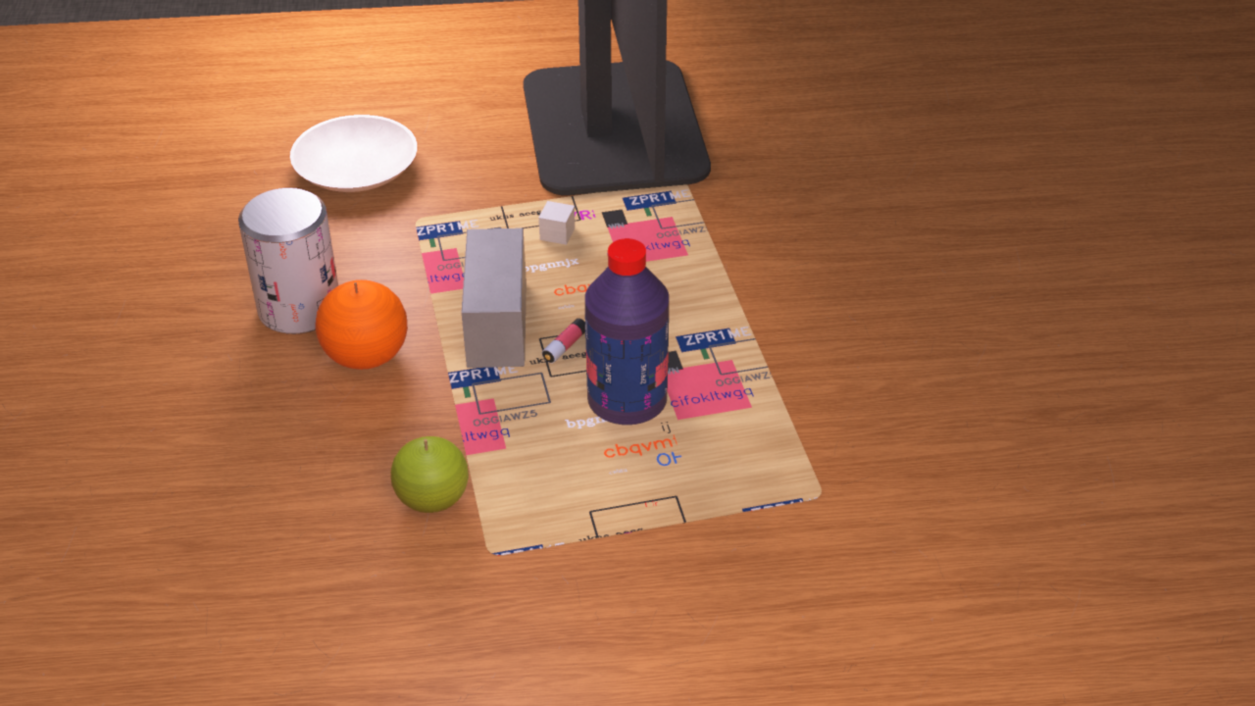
When the block at pixel [494, 298] and the point at [582, 25] are compared by distance to the camera, the closer is the block at pixel [494, 298].
The cube at pixel [557, 223] sits 4.8ft from the camera.
Looking through the camera, the battery at pixel [564, 340] is about 4.5ft away.
The distance of the point at [637, 173] from the block at pixel [494, 298] is about 0.9ft.
Straight-line distance, the monitor at pixel [605, 128] to the battery at pixel [564, 340]: 1.0ft.
